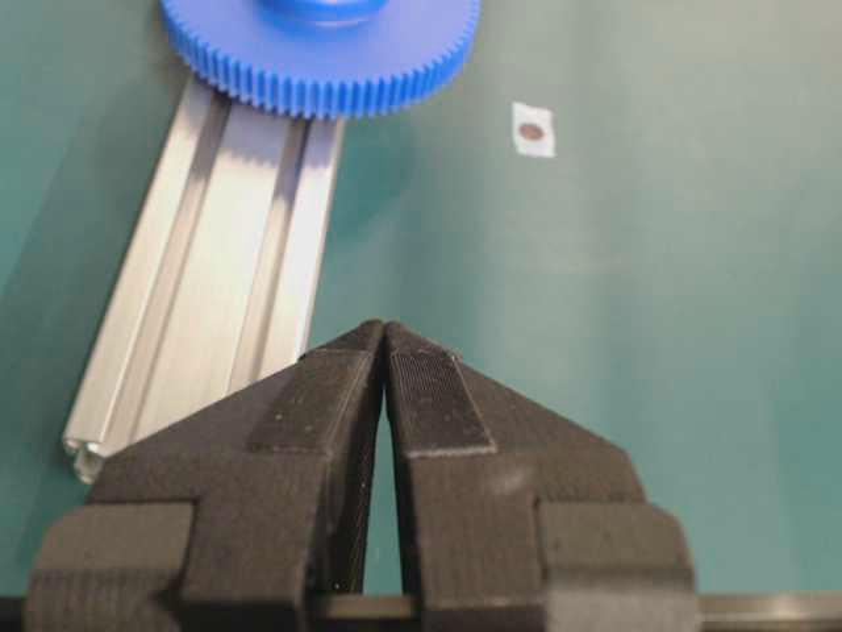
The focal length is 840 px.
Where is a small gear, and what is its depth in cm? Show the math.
Position in the image: (324, 58)
Edges: (183, 59), (466, 59)
Apparent size = 466 - 183 = 283 px
Actual size ≈ 11.3 cm
Distance from the camera = focal length × actual size / apparent size = 840 × 11.3 / 283 = 33.5 cm
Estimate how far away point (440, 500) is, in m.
0.089
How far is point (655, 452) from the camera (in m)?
0.303
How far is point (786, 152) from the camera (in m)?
0.408
